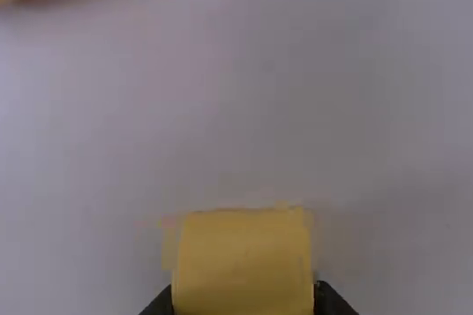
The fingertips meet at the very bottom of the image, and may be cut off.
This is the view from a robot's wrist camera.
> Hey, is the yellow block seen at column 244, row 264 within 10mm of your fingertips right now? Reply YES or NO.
NO
